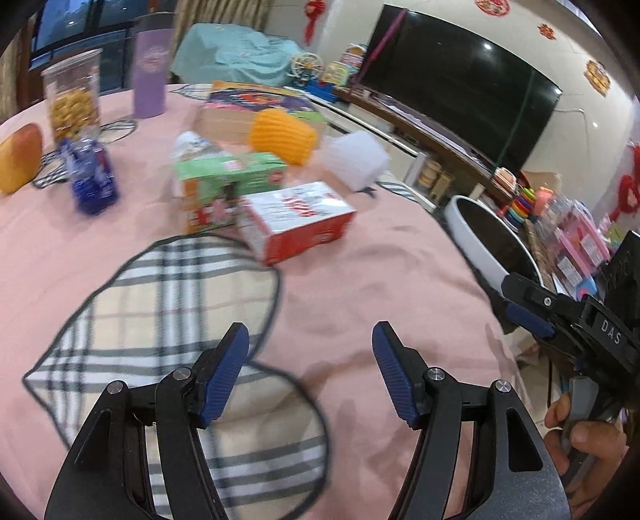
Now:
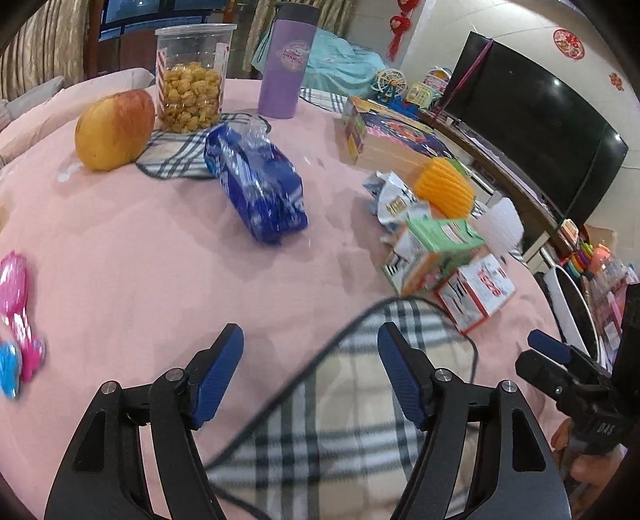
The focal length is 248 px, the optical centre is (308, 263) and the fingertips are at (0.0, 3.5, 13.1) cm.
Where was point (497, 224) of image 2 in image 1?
[345, 157]
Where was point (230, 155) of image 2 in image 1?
[66, 158]
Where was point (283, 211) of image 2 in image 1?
[92, 187]
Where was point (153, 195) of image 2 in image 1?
[34, 201]
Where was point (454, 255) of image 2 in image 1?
[228, 181]
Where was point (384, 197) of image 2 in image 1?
[177, 153]
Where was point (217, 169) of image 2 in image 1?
[68, 170]
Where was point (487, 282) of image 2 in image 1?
[297, 206]
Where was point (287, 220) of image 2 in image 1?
[98, 193]
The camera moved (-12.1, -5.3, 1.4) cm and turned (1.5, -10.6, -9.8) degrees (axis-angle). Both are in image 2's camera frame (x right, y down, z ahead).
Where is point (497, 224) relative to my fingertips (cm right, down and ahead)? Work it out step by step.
Match in image 1: (345, 157)
Lens distortion: too large to triangulate
Depth ≈ 22.2 cm
Right of the camera ≈ 22.0 cm
Down from the camera ≈ -4.5 cm
From the fingertips = (right, down, depth) - fingertips = (22.0, -4.5, 22.2) - (0.0, 3.5, 13.1) = (22.0, -8.0, 9.1) cm
Is that point where the fingertips would close? no
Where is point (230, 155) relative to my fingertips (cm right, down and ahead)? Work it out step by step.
Match in image 1: (66, 158)
Lens distortion: too large to triangulate
Depth ≈ 15.1 cm
Right of the camera ≈ -5.3 cm
Down from the camera ≈ -7.3 cm
From the fingertips = (right, down, depth) - fingertips = (-5.3, -7.3, 15.1) - (0.0, 3.5, 13.1) = (-5.3, -10.8, 2.0) cm
Is that point where the fingertips would close? no
